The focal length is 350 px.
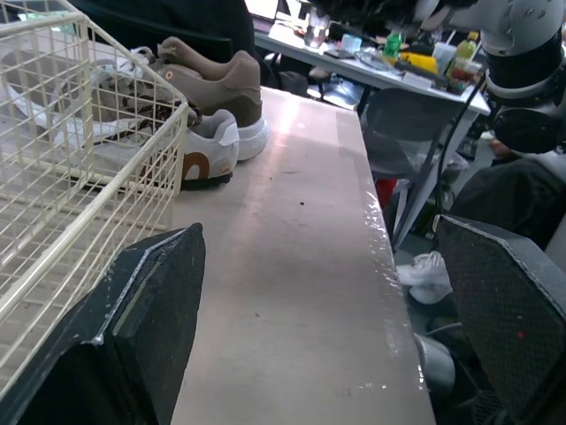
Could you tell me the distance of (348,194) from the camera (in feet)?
1.32

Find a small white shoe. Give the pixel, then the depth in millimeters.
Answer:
[207,150], 322 millimeters

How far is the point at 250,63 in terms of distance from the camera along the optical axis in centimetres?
36.7

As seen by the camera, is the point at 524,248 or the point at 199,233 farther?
the point at 199,233

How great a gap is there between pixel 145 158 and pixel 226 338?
11.8 centimetres

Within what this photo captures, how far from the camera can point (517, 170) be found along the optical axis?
2.932ft

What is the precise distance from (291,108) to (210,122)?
278 millimetres

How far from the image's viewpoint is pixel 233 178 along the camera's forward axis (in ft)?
1.22

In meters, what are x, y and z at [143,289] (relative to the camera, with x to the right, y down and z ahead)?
(-0.026, 0.014, 0.064)

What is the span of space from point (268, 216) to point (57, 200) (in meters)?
0.17

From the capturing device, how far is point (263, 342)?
220 mm

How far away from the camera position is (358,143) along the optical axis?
0.53 m

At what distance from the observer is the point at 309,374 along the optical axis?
21.0 centimetres

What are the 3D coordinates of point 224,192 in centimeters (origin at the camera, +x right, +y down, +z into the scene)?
(-6.1, -2.0, 34.5)

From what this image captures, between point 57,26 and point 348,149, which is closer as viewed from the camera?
point 57,26

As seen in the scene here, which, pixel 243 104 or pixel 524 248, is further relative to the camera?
pixel 243 104

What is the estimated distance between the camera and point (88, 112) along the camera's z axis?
0.26 metres

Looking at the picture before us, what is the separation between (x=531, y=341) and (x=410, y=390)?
180 mm
